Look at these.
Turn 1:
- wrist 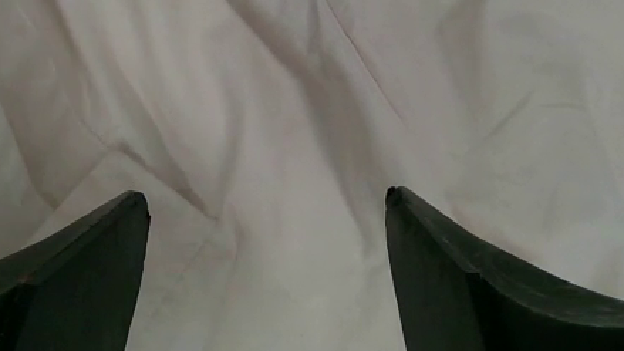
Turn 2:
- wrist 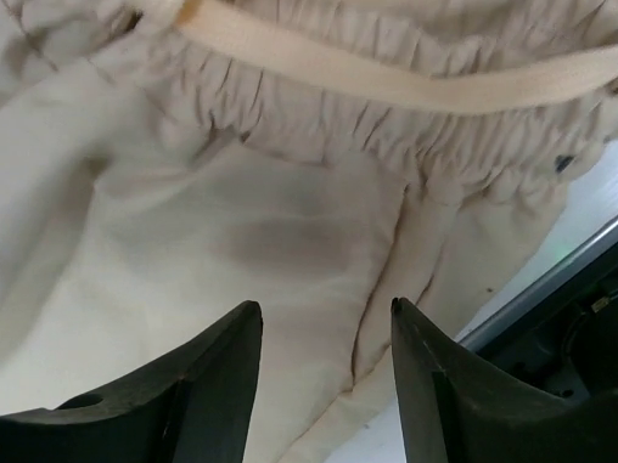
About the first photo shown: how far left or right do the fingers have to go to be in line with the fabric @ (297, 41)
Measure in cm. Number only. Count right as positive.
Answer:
1.1
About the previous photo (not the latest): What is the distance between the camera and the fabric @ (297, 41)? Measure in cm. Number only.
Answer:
26.3
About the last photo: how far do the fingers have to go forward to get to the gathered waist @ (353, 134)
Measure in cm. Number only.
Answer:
6.7
